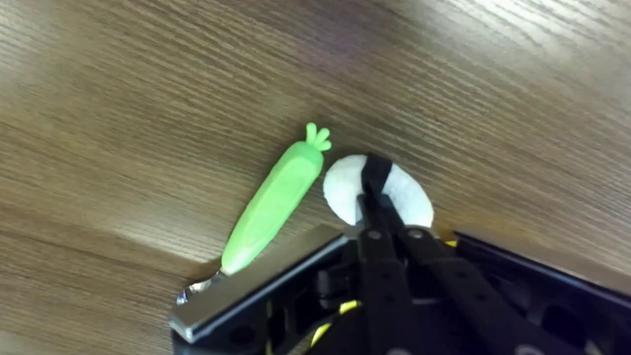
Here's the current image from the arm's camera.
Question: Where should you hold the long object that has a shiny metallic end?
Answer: By its body, away from the metal

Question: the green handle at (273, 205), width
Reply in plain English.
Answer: Edge to edge, the green handle at (273, 205) spans 0.8 inches.

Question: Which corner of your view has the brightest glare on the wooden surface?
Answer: The top right corner

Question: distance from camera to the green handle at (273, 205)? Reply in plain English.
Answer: The green handle at (273, 205) has a depth from the camera of 7.3 inches.

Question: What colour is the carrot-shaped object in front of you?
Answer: The carrot-shaped object is light green.

